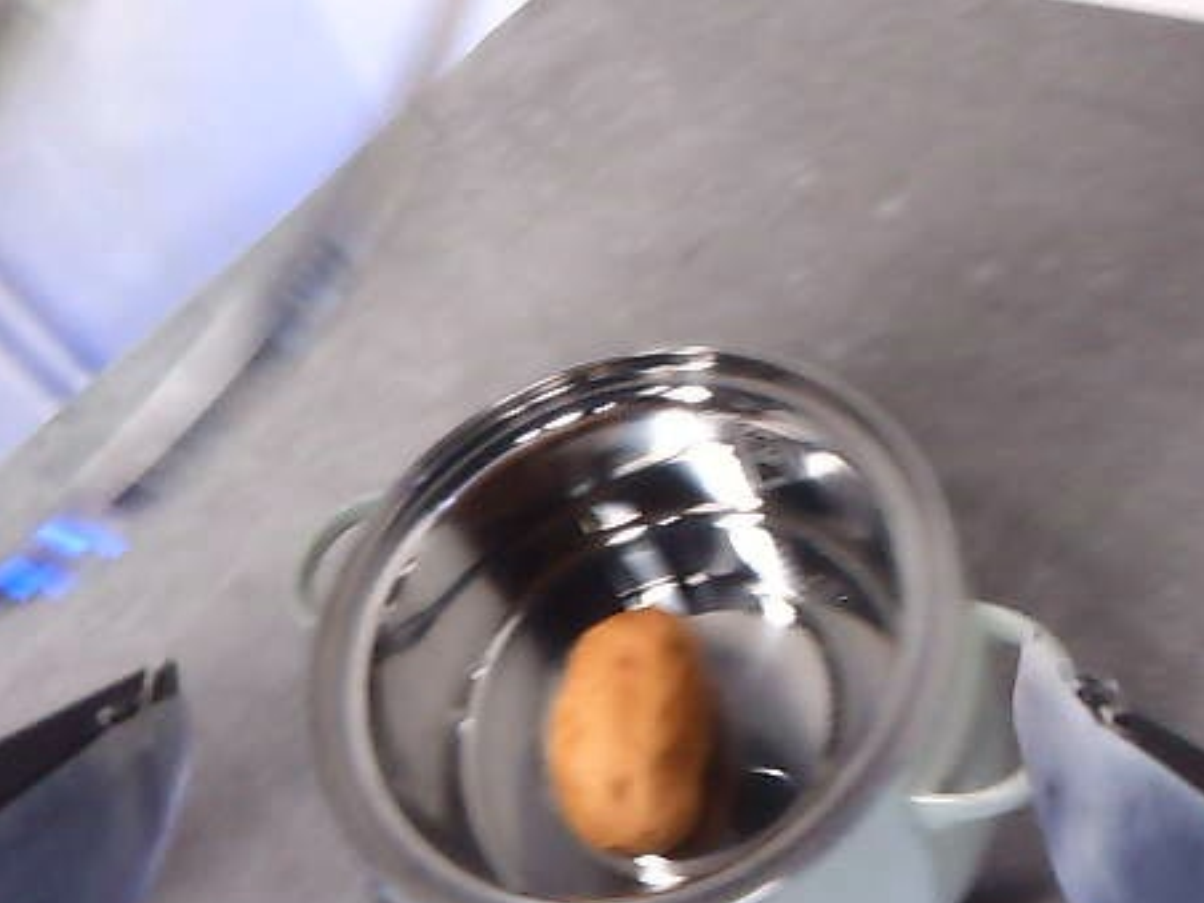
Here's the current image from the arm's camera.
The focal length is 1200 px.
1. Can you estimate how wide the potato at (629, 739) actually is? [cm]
approximately 6.1 cm
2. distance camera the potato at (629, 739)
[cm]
approximately 42.4 cm
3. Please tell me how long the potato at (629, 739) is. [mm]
approximately 85 mm
